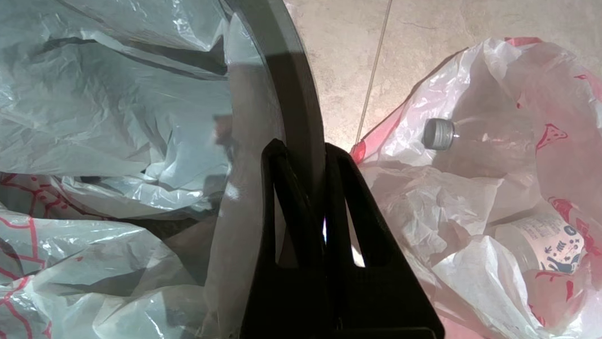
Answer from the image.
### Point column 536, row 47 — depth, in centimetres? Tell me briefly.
The range from the camera to point column 536, row 47 is 29.7 centimetres.

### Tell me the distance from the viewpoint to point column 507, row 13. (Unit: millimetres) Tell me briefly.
From the viewpoint of this photo, point column 507, row 13 is 368 millimetres away.

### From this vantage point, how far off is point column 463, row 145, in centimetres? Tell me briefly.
Point column 463, row 145 appears at a camera distance of 31.6 centimetres.

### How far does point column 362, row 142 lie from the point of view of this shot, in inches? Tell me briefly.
In this image, the depth of point column 362, row 142 is roughly 14.0 inches.

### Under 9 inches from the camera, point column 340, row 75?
No.

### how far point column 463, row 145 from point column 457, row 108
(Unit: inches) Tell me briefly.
The distance of point column 463, row 145 from point column 457, row 108 is about 1.5 inches.

